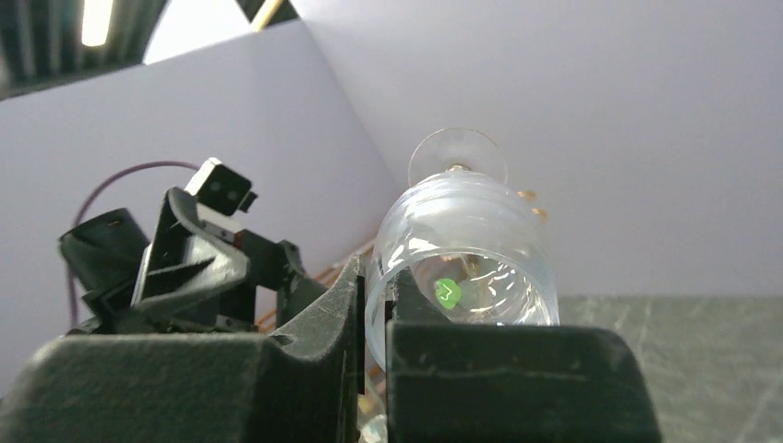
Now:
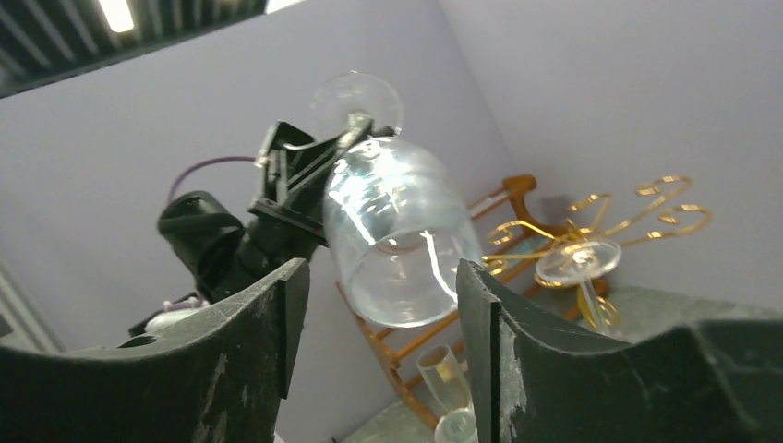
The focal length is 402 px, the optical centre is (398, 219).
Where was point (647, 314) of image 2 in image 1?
hidden
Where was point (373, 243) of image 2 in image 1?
moved
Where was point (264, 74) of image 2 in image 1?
[151, 120]
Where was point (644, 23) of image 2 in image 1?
[492, 77]
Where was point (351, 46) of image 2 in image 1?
[242, 95]
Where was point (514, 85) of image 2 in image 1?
[397, 128]
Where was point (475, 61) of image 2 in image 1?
[360, 108]
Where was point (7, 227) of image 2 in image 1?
out of view
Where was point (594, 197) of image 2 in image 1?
hidden
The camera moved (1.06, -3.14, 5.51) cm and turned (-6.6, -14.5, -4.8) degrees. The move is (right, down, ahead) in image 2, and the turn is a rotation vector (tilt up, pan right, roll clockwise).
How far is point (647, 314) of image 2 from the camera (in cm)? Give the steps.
Match in image 1: hidden, so can't triangulate
Depth by eye ≈ 76.4 cm
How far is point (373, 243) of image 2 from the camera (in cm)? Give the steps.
Match in image 1: it moved, so can't triangulate
Depth by eye ≈ 16.3 cm
